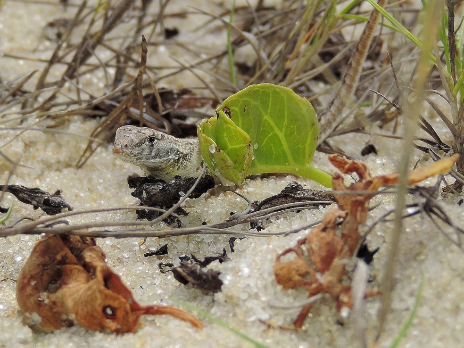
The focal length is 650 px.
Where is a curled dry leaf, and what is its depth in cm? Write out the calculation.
Position in the image: (79, 290)
Endpoints: (21, 270), (201, 327)
Span in pixels = √((201 - 21)² + (327 - 270)²) = 189 px
Actual span ≈ 3.7 cm
Depth = focal length × actual span / span in pixels = 650 × 3.7 / 189 = 12.7 cm
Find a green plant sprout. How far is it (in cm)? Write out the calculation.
Position in the image: (261, 135)
Endpoints: (198, 135), (318, 135)
Span in pixels = 318 - 198 = 120 px
Actual span ≈ 2.9 cm
Depth = focal length × actual span / span in pixels = 650 × 2.9 / 120 = 15.7 cm
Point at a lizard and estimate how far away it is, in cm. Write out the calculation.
Position in the image: (159, 153)
Endpoints: (114, 138), (215, 178)
Span in pixels = √((215 - 114)² + (178 - 138)²) = 109 px
Actual span ≈ 2.7 cm
Depth = focal length × actual span / span in pixels = 650 × 2.7 / 109 = 16.1 cm
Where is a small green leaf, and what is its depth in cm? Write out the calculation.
Position in the image: (225, 148)
Endpoints: (211, 118), (242, 182)
Span in pixels = √((242 - 211)² + (182 - 118)²) = 71 px
Actual span ≈ 1.7 cm
Depth = focal length × actual span / span in pixels = 650 × 1.7 / 71 = 15.6 cm
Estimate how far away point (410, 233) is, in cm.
12.7
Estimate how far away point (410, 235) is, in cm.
12.7
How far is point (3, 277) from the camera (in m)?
0.147
